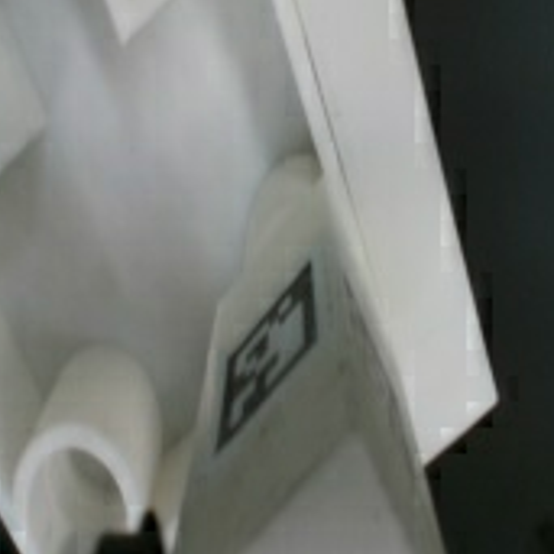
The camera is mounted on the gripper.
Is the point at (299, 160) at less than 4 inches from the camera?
Nope.
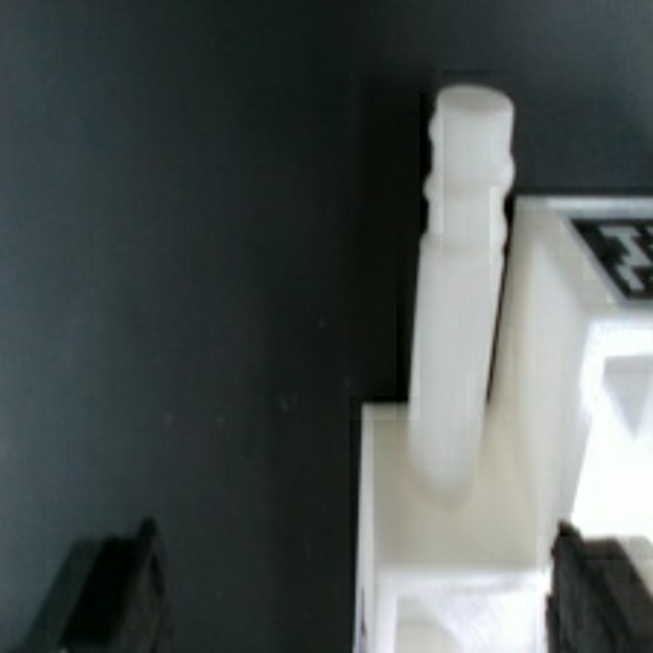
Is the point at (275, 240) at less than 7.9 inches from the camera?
Yep.
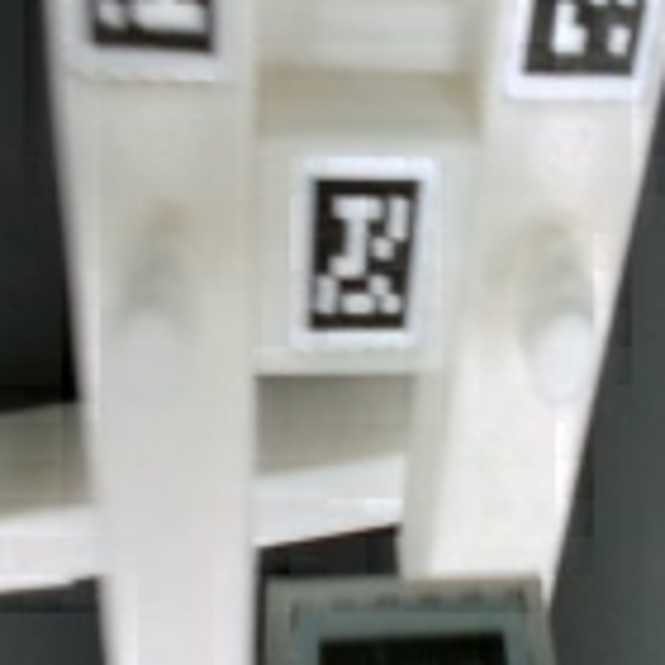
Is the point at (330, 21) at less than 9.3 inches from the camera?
Yep.
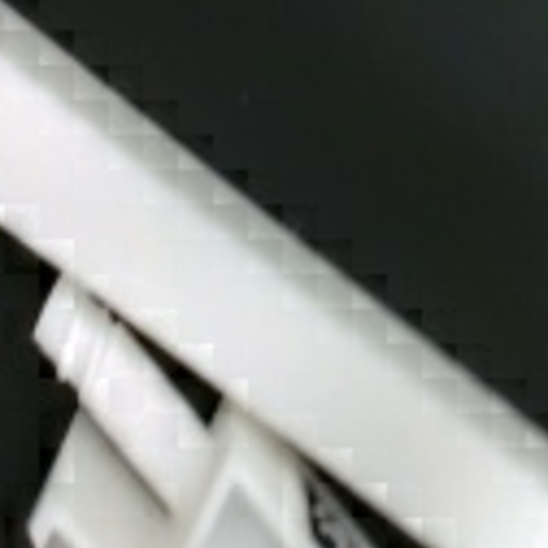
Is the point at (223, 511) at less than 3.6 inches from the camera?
Nope.
